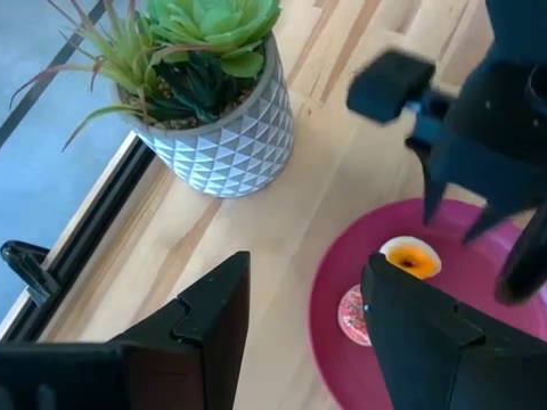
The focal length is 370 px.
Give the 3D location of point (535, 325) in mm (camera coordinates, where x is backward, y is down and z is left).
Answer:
(-284, 95, -206)

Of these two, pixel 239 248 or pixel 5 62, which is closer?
pixel 239 248

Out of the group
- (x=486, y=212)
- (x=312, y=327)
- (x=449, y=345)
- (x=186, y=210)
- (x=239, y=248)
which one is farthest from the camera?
(x=186, y=210)

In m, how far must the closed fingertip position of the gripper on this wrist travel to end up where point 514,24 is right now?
0.108

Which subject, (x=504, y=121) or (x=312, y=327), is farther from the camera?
(x=312, y=327)

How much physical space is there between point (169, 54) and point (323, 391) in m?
0.279

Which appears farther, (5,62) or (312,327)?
(5,62)

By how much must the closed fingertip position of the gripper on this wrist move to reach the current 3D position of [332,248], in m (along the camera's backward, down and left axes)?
(-0.209, 0.018, -0.039)

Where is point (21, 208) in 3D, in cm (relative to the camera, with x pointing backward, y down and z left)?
(-159.0, 1.7, 108.7)

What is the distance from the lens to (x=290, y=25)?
43.9 centimetres

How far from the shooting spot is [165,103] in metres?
0.248

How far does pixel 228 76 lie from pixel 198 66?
0.079 ft

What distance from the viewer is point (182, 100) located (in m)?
0.242

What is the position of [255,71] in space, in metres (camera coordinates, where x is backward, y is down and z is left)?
(-0.249, -0.090, 0.012)

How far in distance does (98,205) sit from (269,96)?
0.224 m

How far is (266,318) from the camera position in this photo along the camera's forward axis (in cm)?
33.0

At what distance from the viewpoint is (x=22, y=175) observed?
1648 millimetres

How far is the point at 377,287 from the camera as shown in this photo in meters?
0.091

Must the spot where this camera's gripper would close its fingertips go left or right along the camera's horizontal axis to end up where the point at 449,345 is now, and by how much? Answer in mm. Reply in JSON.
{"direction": "right", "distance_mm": 18}

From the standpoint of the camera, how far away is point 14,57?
6.262ft

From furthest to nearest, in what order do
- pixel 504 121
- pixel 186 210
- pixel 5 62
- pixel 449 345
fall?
pixel 5 62 > pixel 186 210 > pixel 504 121 > pixel 449 345

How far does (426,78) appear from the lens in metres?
0.235

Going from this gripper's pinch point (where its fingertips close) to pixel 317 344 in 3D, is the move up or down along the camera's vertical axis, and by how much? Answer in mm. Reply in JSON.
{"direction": "down", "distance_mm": 91}

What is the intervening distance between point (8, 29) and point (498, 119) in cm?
255.0

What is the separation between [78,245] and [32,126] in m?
1.702

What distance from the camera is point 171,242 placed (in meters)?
0.371
